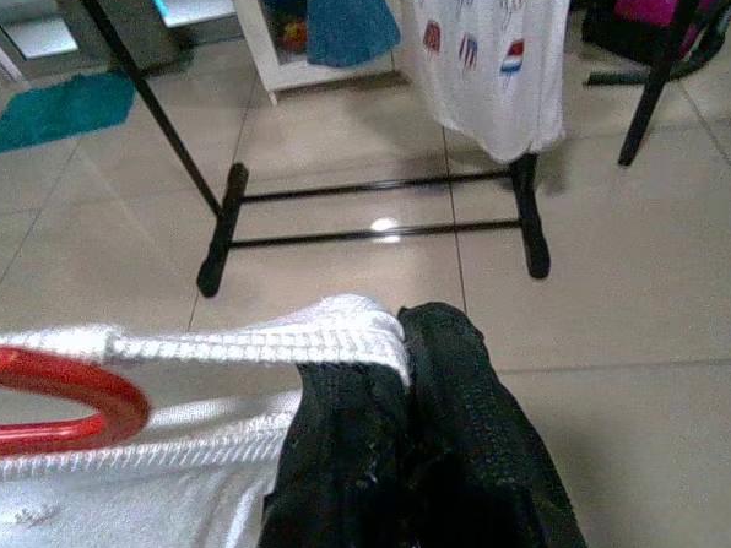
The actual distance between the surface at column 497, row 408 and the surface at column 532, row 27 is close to 26.8 in.
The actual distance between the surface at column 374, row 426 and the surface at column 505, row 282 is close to 33.6 in.
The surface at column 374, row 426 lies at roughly 2.5 in from the camera.
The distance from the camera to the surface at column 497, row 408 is 2.5 in.
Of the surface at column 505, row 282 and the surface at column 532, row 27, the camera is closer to the surface at column 532, row 27.
